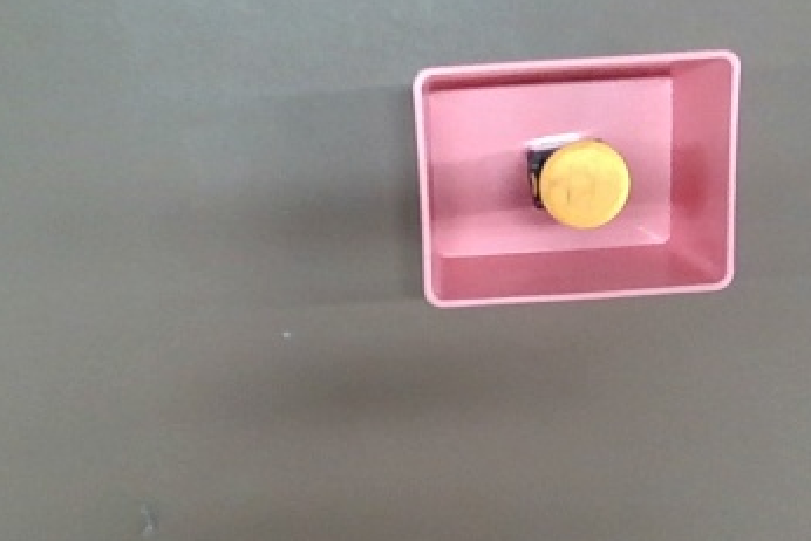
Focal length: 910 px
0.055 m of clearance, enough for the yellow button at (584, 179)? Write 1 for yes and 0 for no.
1
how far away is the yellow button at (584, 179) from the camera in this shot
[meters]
About 0.40 m from the camera.
